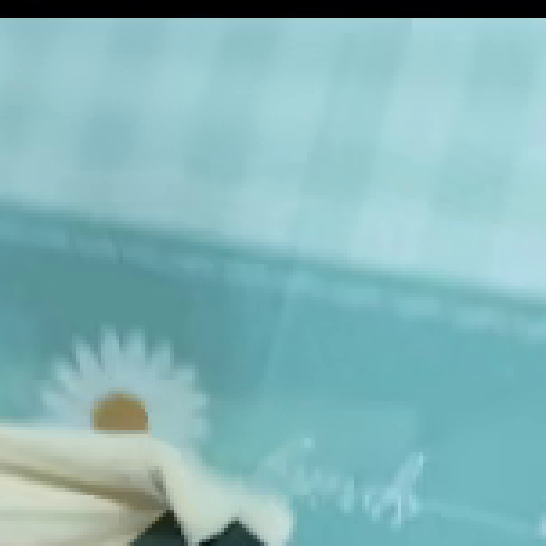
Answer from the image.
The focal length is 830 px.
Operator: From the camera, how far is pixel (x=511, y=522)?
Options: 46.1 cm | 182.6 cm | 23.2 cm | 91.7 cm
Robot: 46.1 cm
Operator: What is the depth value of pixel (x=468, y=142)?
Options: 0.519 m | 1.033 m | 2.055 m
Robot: 0.519 m
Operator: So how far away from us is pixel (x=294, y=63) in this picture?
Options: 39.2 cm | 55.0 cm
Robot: 55.0 cm
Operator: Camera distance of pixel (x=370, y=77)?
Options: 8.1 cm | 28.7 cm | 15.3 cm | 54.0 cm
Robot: 54.0 cm
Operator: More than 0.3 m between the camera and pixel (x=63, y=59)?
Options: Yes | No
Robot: Yes
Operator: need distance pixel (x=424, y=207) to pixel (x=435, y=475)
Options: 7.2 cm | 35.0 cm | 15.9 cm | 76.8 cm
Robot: 15.9 cm
